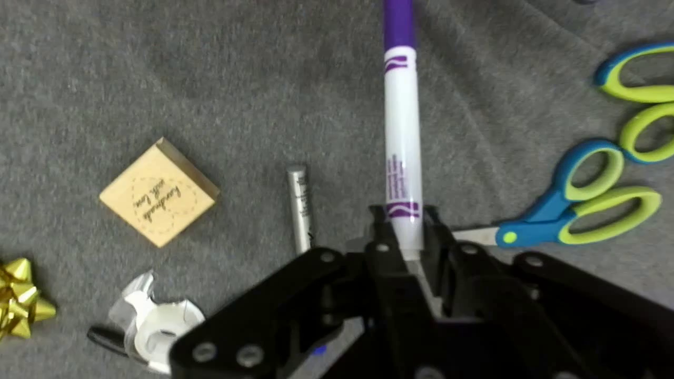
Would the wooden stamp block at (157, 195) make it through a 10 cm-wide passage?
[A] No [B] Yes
[B]

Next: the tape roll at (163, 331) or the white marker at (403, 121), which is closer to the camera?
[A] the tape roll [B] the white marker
[B]

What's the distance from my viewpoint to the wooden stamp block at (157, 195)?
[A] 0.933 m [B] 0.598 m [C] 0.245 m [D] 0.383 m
[C]

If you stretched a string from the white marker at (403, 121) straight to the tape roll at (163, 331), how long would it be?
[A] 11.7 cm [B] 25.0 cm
[B]

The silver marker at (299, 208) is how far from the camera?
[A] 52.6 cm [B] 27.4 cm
[B]

